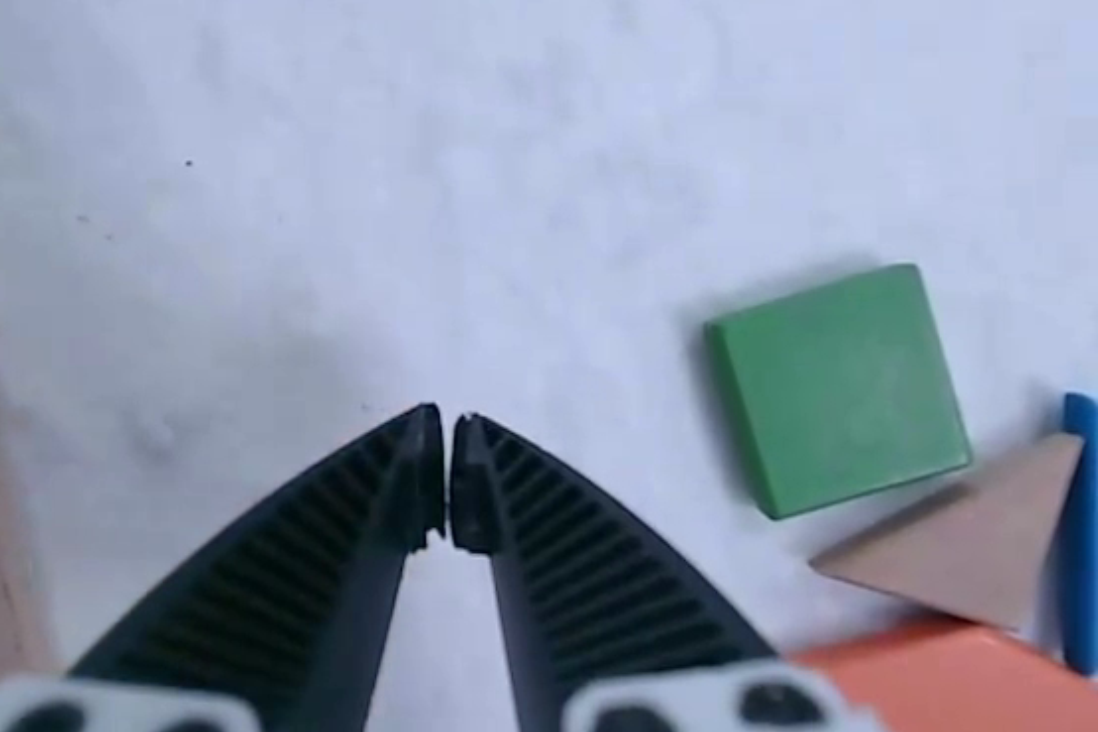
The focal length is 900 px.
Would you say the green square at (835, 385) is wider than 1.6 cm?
Yes.
